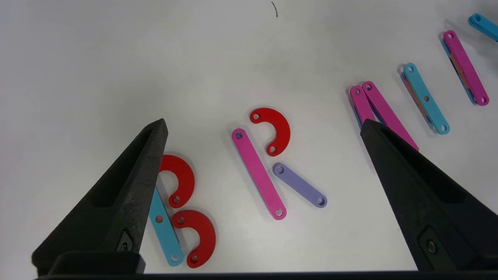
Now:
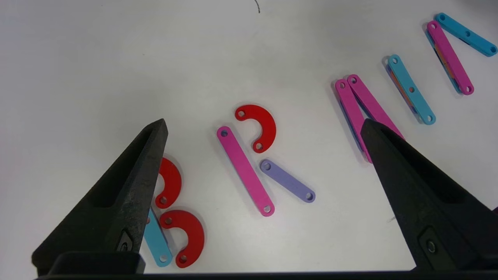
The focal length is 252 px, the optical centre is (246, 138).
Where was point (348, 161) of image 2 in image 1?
[360, 168]
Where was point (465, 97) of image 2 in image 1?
[480, 108]
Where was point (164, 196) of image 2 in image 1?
[177, 195]
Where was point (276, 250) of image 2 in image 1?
[286, 253]
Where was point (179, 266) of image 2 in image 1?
[190, 266]
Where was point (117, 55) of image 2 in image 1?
[136, 54]
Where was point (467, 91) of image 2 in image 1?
[482, 102]
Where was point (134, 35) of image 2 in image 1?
[153, 35]
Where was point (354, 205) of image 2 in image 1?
[365, 212]
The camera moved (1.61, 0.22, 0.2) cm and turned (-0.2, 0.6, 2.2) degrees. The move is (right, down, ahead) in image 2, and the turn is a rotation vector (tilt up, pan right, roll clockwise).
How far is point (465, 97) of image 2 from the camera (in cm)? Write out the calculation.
Match in image 1: (480, 108)
Lens distortion: small
Corrected for the turn = (480, 108) rotated by (0.2, -0.6, -2.2) degrees = (474, 99)
Shift in x = 474 − 465 = 9 px, too small to triangulate
Estimated depth ≈ 39.5 cm
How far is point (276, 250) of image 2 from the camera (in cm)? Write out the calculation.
Match in image 1: (286, 253)
Lens distortion: small
Corrected for the turn = (286, 253) rotated by (0.2, -0.6, -2.2) degrees = (288, 250)
Shift in x = 288 − 276 = 12 px
Pixels from centre = 288 − 246 = 42 px
Depth = (focal length × move right − pixels from centre × move ahead) / shift = (252 × 1.61 − 42 × 0.2) / 12 = (405.72 − 8.4) / 12 = 397.32 / 12 = 33.1 cm
